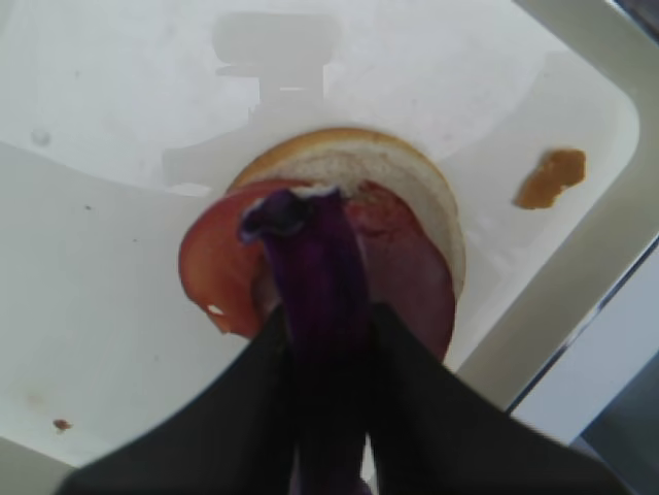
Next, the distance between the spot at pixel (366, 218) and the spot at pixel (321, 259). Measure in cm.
About 4.7 centimeters.

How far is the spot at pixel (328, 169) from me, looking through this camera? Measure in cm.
About 16.0 centimeters.

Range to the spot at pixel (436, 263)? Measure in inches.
About 5.9 inches.

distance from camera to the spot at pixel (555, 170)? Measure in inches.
About 7.0 inches.

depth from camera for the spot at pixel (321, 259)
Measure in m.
About 0.101 meters.

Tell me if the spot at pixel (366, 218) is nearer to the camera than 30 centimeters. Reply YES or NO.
YES.

